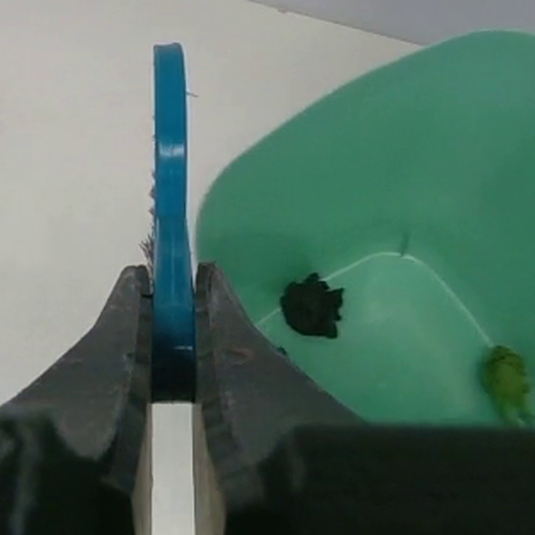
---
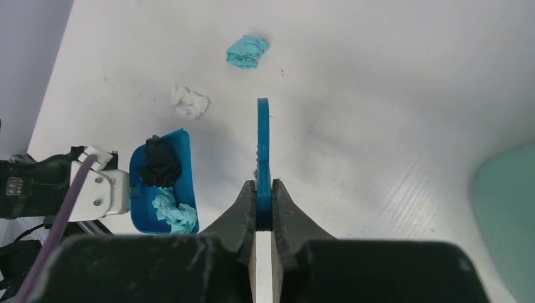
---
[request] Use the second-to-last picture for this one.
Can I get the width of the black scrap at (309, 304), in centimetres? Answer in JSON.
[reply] {"answer_cm": 4}
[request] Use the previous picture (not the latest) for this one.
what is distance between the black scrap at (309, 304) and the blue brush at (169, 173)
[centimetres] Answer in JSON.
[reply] {"answer_cm": 41}
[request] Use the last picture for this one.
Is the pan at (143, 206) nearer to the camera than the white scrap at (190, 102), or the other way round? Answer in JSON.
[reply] {"answer": "pan"}
